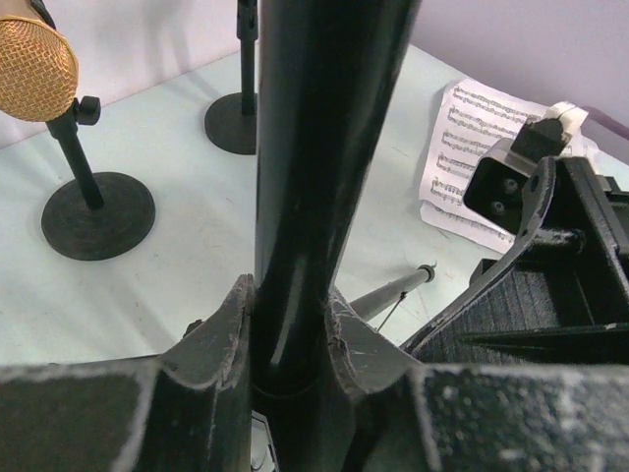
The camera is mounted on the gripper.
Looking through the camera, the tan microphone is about 19.6 cm away.
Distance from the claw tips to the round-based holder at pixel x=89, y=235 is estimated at 34.5 cm.
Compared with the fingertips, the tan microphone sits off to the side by 12.9 cm to the left.
